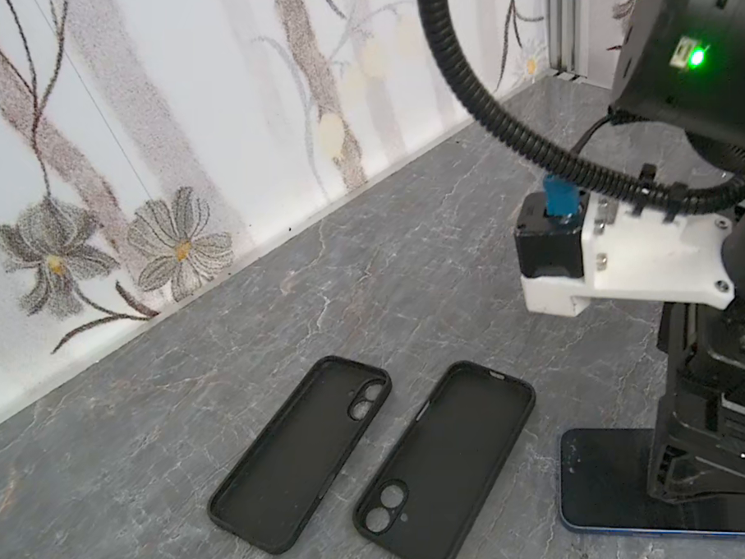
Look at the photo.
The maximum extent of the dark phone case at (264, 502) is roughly 6.0 inches.
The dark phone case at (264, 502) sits 15.2 inches from the camera.
